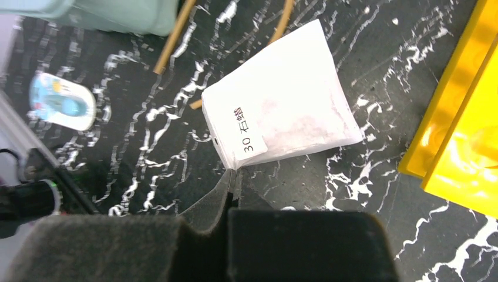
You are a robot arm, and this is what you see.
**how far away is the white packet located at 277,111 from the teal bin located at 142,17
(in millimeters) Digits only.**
209

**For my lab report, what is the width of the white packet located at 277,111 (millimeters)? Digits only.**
71

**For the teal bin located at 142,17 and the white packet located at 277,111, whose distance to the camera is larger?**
teal bin

